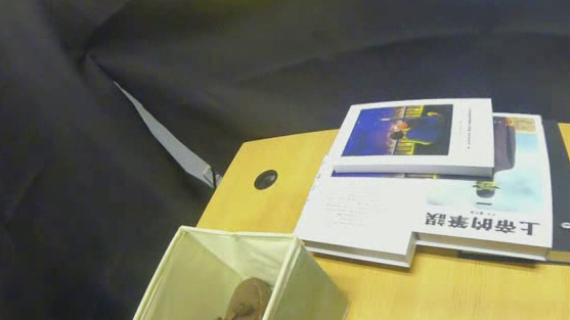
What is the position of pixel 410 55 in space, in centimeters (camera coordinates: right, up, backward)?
(22.6, 24.6, -59.2)

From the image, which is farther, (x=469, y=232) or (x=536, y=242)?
(x=469, y=232)

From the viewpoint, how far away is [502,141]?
41.2 centimetres

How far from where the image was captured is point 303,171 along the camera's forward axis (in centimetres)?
69.2

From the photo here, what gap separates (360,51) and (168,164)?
71.4cm

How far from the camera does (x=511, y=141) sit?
0.406m

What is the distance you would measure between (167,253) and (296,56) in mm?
521

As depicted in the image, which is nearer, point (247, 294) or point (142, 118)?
point (247, 294)

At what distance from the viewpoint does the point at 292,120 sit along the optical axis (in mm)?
834

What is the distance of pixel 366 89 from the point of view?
691mm

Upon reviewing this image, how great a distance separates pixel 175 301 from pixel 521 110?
0.713 metres

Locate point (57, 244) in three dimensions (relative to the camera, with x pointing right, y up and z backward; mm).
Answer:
(-618, -202, -732)

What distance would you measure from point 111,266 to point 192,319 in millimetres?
578

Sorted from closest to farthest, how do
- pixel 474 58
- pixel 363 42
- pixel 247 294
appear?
pixel 247 294, pixel 474 58, pixel 363 42

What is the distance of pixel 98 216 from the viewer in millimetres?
843

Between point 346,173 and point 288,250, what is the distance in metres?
0.212

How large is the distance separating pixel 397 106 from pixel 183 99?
0.609 m

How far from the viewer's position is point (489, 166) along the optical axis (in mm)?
354

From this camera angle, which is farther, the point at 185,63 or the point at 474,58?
the point at 185,63

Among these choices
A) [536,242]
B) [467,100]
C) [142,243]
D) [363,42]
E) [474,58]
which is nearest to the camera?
[536,242]

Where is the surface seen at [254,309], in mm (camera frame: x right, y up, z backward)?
(-44, -219, -394)

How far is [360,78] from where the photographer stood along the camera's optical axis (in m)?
0.678

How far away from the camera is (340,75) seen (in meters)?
0.693
